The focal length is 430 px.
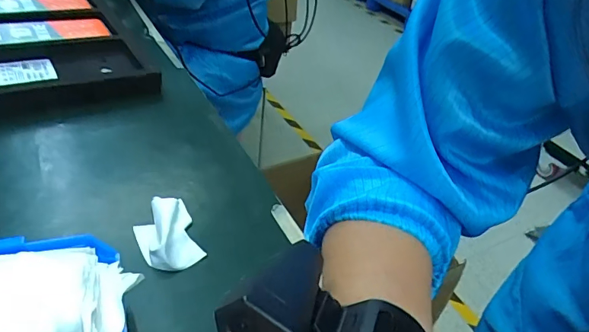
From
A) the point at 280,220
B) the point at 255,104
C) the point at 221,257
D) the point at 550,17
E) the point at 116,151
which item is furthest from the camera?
the point at 255,104

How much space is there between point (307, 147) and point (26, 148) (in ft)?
4.74

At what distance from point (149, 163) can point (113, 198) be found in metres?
0.07

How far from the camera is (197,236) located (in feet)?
1.41

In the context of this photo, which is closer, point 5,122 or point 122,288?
point 122,288

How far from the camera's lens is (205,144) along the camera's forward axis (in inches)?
21.82

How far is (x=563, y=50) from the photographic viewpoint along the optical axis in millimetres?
215

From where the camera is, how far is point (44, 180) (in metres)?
0.46

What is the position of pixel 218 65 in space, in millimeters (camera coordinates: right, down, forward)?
(-193, -254, 1094)

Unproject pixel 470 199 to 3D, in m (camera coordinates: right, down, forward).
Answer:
(0.109, 0.021, 0.268)

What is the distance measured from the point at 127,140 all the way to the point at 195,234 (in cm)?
19.0

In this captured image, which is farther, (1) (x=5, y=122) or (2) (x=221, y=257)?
(1) (x=5, y=122)

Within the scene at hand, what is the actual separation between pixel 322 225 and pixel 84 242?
0.624 feet

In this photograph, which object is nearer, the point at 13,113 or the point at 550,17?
the point at 550,17

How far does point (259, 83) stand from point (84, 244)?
0.89 meters

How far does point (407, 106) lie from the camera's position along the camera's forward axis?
0.872 ft

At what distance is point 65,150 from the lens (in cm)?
51.4

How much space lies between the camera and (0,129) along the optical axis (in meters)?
0.53

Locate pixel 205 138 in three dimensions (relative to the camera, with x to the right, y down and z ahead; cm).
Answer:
(-11.6, -3.6, 56.8)

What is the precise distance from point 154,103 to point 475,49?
1.600ft

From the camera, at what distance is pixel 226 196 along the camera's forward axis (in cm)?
48.4

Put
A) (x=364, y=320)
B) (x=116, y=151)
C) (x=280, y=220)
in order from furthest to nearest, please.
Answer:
1. (x=116, y=151)
2. (x=280, y=220)
3. (x=364, y=320)

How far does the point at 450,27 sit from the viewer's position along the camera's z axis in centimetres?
23.5
